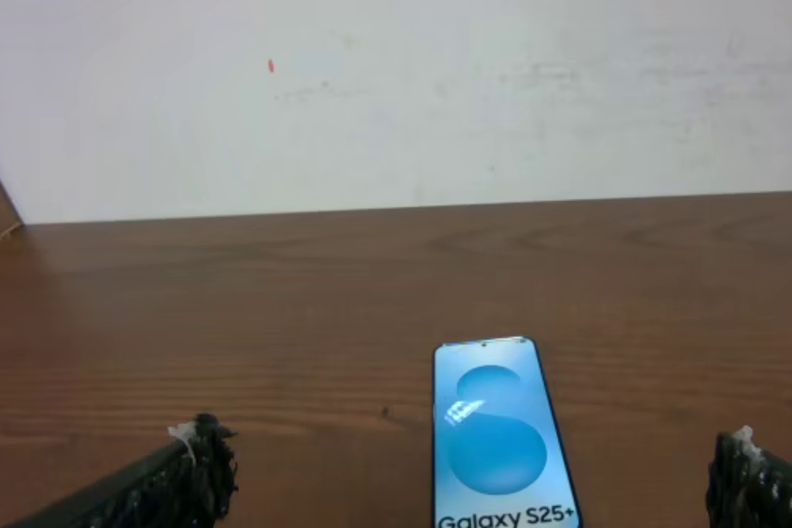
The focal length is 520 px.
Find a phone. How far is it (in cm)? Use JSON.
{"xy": [503, 497], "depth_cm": 26.5}
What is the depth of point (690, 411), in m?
0.321
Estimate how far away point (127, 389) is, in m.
0.364
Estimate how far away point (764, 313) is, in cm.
40.5
